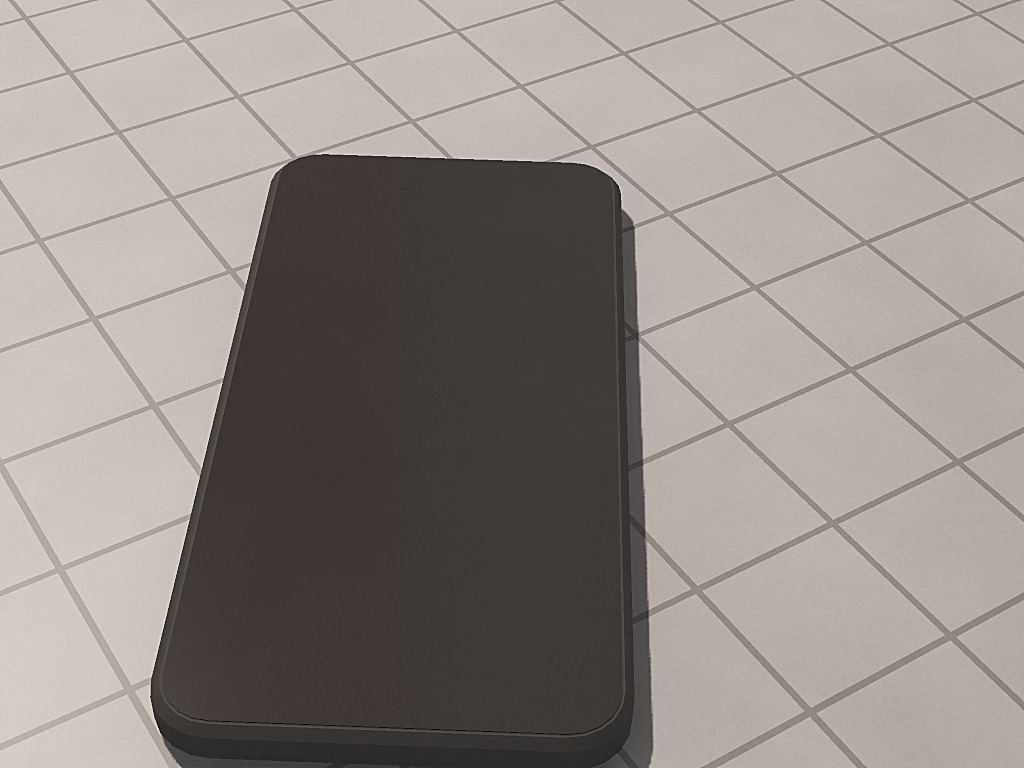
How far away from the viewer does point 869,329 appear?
0.338m

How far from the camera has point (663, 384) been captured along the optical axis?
32.4 cm

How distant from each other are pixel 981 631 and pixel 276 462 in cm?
12.2

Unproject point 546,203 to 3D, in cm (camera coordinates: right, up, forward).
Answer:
(0.7, 3.8, 35.3)

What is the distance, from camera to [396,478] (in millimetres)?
292

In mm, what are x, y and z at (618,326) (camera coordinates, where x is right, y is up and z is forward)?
(20, 11, 325)

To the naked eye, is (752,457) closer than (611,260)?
Yes

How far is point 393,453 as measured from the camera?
0.297 metres

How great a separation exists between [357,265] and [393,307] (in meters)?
0.015

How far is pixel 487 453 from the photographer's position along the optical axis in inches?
11.70

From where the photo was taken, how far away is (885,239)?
1.182 feet

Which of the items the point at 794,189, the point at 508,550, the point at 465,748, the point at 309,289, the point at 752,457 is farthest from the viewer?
the point at 794,189

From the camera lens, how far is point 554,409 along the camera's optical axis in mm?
306

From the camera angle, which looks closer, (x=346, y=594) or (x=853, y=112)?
(x=346, y=594)

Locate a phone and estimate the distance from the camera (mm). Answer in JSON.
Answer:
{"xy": [415, 479], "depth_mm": 292}

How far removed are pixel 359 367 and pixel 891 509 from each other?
0.100 metres

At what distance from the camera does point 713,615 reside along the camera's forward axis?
281mm

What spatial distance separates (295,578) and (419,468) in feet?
0.105
